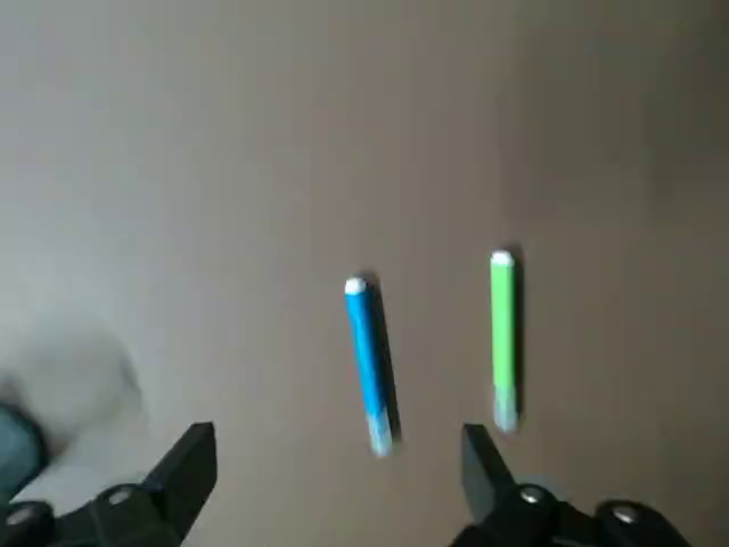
**teleop check: sideways distance from claw to the green marker at pixel <502, 261>? Use inches.**
right: 3.9 inches

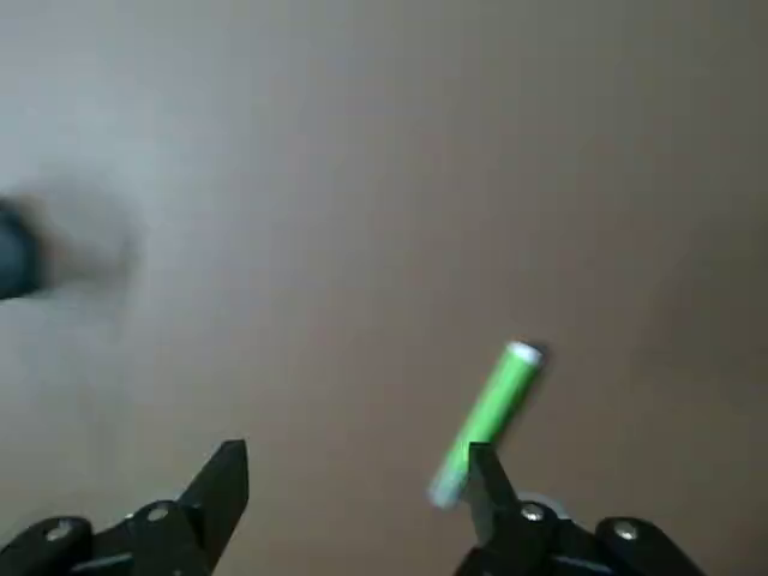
**teleop check: sideways distance from claw to the green marker? Use inches.**
right: 3.1 inches

